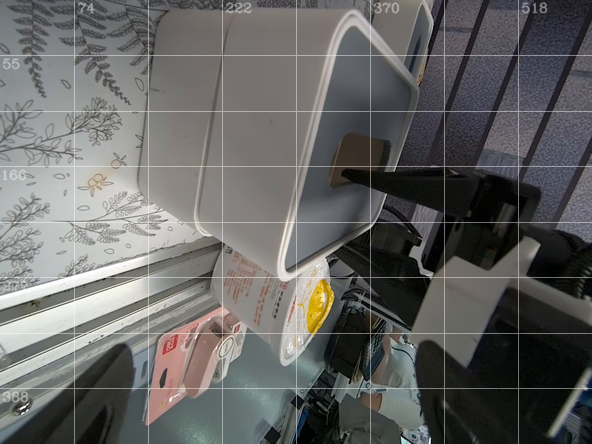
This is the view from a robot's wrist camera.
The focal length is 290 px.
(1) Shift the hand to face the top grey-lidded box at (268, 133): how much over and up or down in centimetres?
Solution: left 0.1 cm and up 5.0 cm
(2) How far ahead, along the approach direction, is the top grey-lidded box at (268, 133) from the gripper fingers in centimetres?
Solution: 6.6 cm
